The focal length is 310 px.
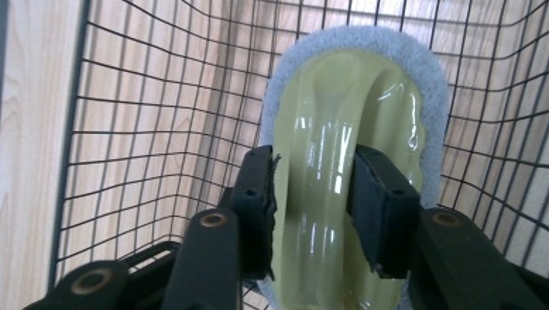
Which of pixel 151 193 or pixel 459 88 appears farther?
pixel 151 193

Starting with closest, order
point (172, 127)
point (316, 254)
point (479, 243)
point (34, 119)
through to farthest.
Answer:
point (479, 243) → point (316, 254) → point (172, 127) → point (34, 119)

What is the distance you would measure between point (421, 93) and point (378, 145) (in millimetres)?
22

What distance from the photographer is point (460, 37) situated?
130 millimetres

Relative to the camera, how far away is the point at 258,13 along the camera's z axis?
0.539 ft

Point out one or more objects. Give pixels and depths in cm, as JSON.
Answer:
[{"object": "scrubber", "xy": [333, 112], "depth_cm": 8.7}]

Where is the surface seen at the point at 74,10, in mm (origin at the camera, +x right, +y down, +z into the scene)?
(-143, -104, 221)

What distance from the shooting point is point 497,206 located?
0.425ft

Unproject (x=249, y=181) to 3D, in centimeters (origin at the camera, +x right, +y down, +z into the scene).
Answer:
(-0.7, 0.7, 8.1)

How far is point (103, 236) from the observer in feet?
0.730

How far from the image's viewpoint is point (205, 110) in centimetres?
18.1

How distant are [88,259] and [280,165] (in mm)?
212

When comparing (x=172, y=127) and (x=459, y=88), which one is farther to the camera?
(x=172, y=127)

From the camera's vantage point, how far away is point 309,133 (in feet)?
0.288

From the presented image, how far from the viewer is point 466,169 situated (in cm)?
13.3

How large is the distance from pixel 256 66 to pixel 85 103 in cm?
13.8

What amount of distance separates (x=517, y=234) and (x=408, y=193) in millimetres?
95

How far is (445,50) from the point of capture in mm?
133
